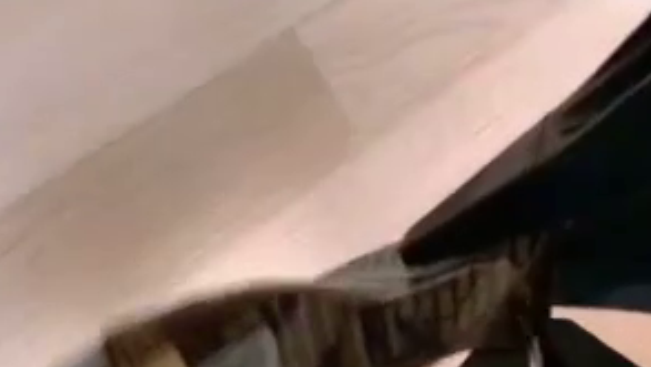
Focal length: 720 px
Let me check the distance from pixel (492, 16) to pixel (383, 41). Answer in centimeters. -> 4.7 cm
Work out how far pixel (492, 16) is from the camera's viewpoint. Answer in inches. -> 10.9 in
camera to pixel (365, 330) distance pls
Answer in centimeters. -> 12.3 cm
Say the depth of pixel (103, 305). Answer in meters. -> 0.235 m
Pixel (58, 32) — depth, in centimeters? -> 23.2 cm
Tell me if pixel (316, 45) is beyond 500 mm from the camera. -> no
